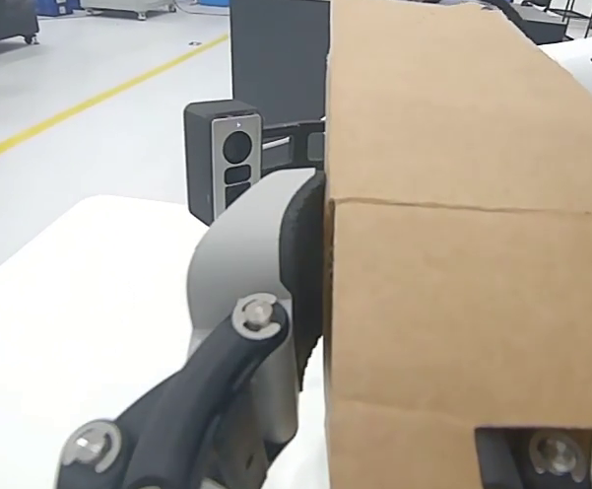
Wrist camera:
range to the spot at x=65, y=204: 76.4 inches
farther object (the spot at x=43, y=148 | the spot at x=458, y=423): the spot at x=43, y=148
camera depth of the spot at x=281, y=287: 3.5 inches
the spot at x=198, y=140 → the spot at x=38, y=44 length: 190.3 inches
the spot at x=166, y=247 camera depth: 22.9 inches
